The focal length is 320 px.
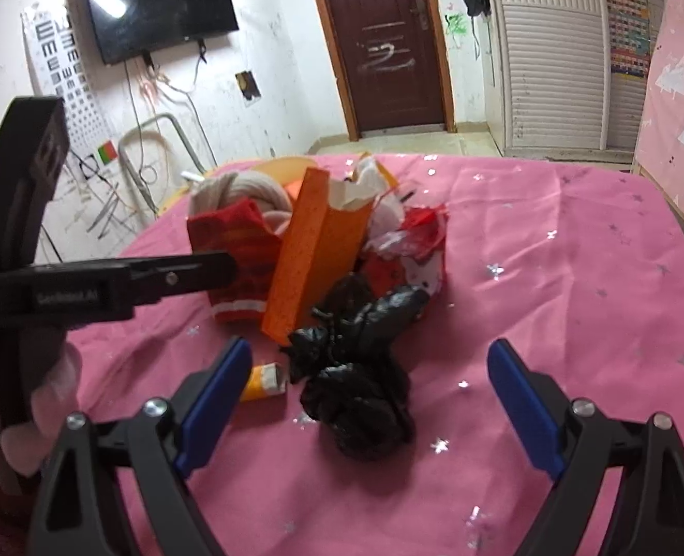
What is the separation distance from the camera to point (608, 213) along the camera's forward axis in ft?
0.611

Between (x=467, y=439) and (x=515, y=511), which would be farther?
(x=467, y=439)

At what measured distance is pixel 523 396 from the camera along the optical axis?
0.080 meters

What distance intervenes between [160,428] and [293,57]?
2.799 m

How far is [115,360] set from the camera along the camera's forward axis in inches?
7.97

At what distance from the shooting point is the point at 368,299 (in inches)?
5.33

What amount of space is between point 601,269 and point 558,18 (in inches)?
79.24

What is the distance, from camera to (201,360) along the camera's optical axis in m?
0.186

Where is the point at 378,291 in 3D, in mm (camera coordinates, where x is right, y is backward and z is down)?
(18, -155, 7)

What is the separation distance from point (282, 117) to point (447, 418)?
2354mm

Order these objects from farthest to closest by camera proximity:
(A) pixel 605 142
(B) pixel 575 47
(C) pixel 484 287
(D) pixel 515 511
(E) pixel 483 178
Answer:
(A) pixel 605 142
(B) pixel 575 47
(E) pixel 483 178
(C) pixel 484 287
(D) pixel 515 511

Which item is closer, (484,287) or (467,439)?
(467,439)

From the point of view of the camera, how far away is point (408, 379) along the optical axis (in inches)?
4.88

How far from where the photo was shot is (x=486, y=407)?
0.124 meters

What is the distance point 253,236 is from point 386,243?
0.249ft

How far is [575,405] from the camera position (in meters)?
0.065

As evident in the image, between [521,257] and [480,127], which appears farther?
[480,127]

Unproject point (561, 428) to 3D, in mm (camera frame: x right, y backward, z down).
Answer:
(56, -62, 41)

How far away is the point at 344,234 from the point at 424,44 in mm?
2585

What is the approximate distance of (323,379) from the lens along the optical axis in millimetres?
118

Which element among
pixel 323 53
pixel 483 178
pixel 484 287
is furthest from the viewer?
pixel 323 53

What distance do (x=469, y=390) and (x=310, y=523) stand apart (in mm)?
93

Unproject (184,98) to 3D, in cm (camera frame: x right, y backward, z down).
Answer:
(-75.7, -118.9, -82.0)
